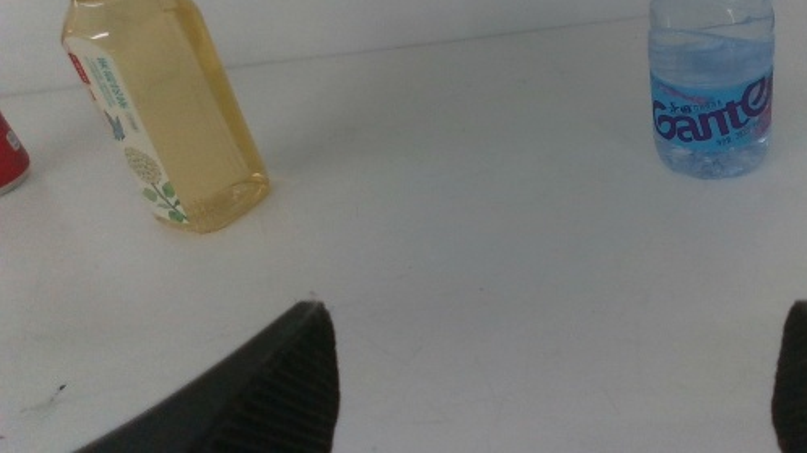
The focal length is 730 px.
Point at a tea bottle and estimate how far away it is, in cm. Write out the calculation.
Pixel: (153, 81)
Edges: (77, 75), (198, 11)
Apparent size = √((198 − 77)² + (75 − 11)²) = 137 px
Real size ≈ 7.0 cm
Depth = focal length × real size / apparent size = 730 × 7.0 / 137 = 37.3 cm
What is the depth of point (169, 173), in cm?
40.8
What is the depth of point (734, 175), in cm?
40.5
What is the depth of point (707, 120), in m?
0.384
